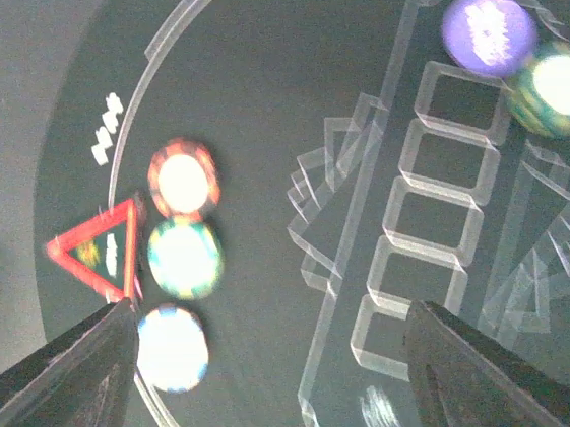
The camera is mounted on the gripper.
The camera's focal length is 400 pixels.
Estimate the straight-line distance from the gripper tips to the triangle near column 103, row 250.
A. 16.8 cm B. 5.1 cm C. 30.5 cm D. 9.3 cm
A
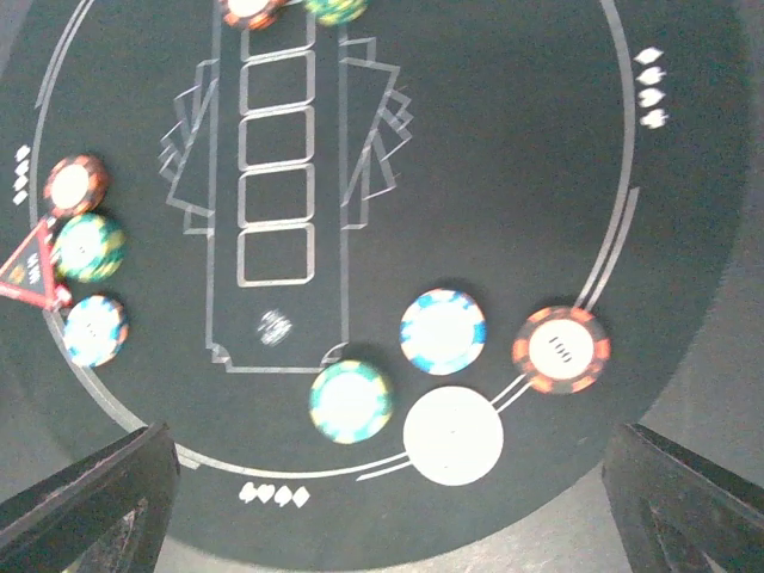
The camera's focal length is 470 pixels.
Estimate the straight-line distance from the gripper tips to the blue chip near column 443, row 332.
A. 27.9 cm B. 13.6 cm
B
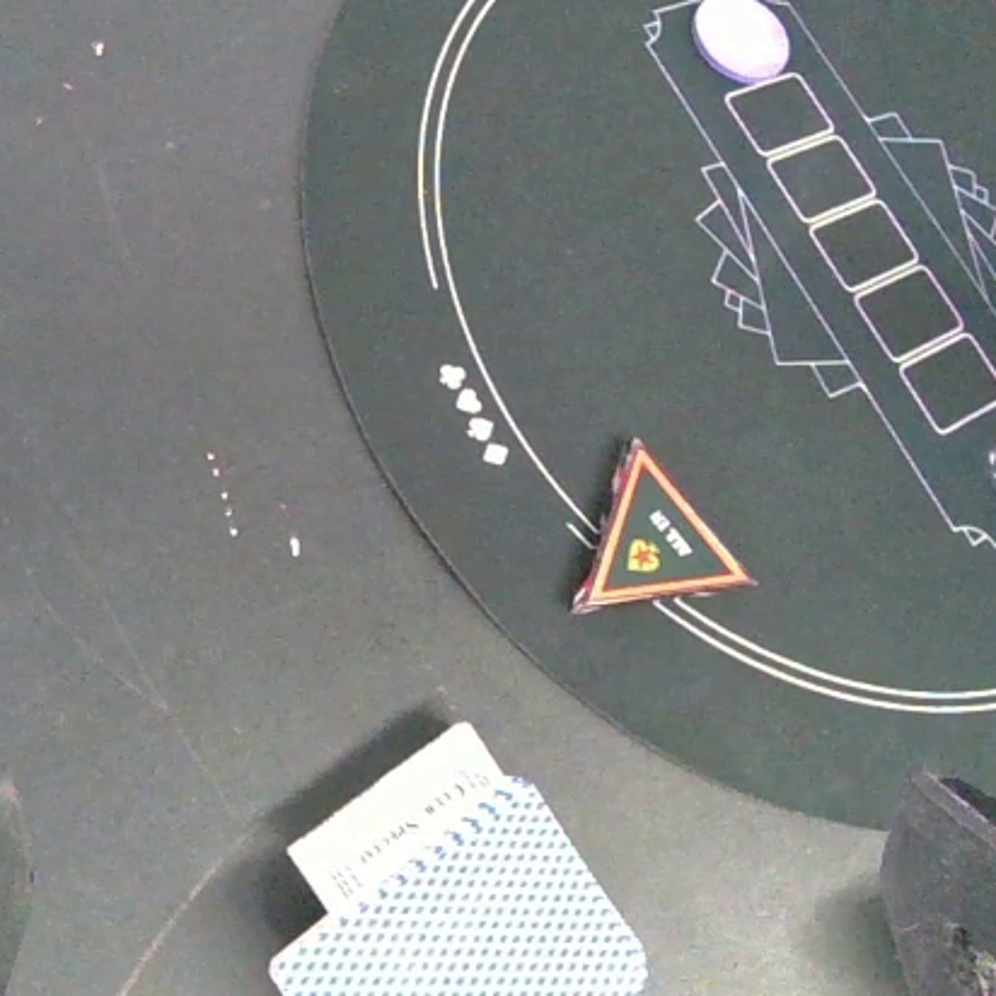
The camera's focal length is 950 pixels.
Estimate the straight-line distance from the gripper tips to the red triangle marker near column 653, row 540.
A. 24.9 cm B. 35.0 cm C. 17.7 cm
A
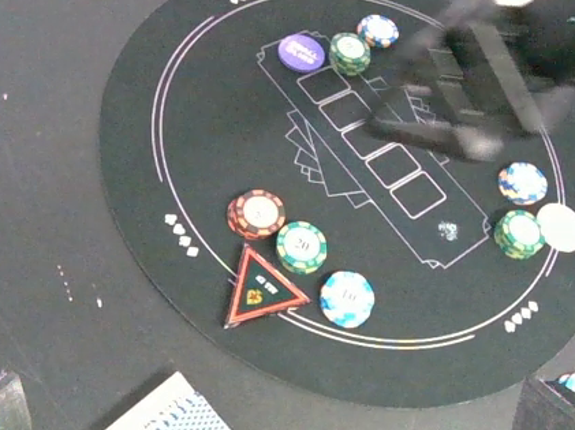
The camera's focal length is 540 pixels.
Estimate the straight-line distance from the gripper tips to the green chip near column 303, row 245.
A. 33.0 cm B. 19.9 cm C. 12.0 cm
A
